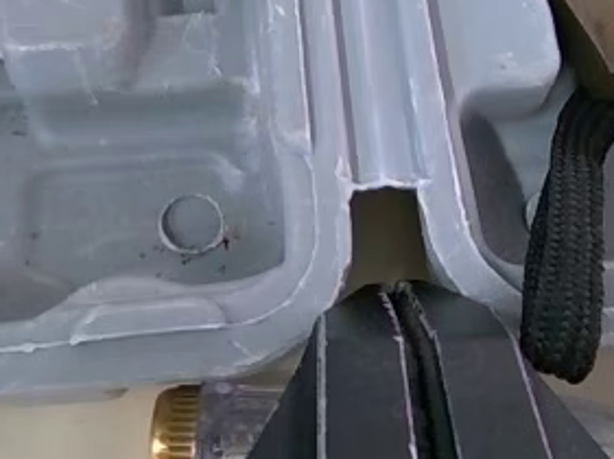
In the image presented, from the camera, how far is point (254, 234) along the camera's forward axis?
0.350ft

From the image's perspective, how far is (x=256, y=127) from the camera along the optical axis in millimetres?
108

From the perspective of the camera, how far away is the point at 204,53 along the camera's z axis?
0.362 ft

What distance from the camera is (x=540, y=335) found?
8.5 cm

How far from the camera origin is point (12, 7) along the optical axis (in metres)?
0.105

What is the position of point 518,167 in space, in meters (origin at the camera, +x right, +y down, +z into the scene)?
(0.026, -0.008, 0.107)

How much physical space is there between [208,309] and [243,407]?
1.4 cm

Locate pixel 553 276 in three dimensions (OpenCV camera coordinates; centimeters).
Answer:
(2.6, 0.5, 8.9)

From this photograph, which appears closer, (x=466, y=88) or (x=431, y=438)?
(x=431, y=438)

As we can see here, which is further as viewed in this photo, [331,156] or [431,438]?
[331,156]

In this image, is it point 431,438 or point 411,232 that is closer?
point 431,438

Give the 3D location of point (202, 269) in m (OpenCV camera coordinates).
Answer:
(-0.013, 0.005, 0.105)

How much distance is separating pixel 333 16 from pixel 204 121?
2.1 cm

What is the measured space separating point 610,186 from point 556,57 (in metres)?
0.018

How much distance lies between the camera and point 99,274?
106 millimetres

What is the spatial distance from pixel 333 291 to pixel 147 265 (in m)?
0.026

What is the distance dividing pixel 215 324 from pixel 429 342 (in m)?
0.022

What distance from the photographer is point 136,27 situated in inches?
4.25

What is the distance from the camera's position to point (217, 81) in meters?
0.110

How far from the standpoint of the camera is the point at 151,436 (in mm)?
100

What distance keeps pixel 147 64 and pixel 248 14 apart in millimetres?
14
